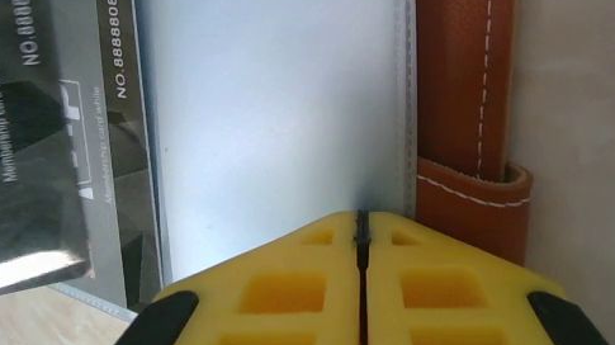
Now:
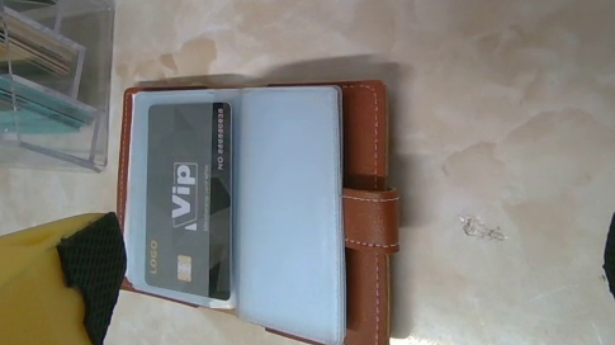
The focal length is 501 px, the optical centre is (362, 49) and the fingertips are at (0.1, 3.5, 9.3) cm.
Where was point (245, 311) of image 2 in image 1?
out of view
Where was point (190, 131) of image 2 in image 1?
[60, 18]
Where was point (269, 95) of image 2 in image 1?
out of view
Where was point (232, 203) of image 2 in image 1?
[151, 165]
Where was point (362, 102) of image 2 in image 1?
out of view
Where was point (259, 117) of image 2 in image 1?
out of view
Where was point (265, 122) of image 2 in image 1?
[212, 8]
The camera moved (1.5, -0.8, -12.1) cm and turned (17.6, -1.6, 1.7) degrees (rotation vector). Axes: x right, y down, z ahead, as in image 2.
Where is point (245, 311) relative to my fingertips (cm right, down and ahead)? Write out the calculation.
Match in image 1: out of view, so can't triangulate
Depth by eye ≈ 20.3 cm
Right of the camera = (x − centre x) × depth / focal length = (245 − 362) × 20.3 / 501 = -4.7 cm
Down from the camera = (y − centre y) × depth / focal length = (311 − 49) × 20.3 / 501 = 10.6 cm
From the fingertips = (right, down, depth) − fingertips = (-4.7, 10.6, 20.3) − (0.1, 3.5, 9.3) = (-4.8, 7.1, 11.0) cm
If I closed now, would that point be between the fingertips? no
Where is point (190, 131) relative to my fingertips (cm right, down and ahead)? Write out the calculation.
Match in image 1: (60, 18)
Lens distortion: small
Corrected for the turn = (60, 18) rotated by (-17.6, 1.6, -1.7) degrees = (71, 183)
Disparity in x = 71 − 190 = -119 px
Pixels from centre = 71 − 362 = -291 px
Depth = (focal length × move right − pixels from centre × move ahead) / disparity = (501 × 1.5 − (-291) × (-12.1)) / (-119) = (751.5 − 3521.1) / (-119) = -2769.6 / (-119) = 23.3 cm
Right of the camera = (x − centre x) × depth / focal length = (190 − 362) × 23.3 / 501 = -8.0 cm
Down from the camera = (y − centre y) × depth / focal length = (131 − 49) × 23.3 / 501 = 3.8 cm
From the fingertips = (right, down, depth) − fingertips = (-8.0, 3.8, 23.3) − (0.1, 3.5, 9.3) = (-8.1, 0.3, 14.0) cm
If I closed now, would that point be between the fingertips? no
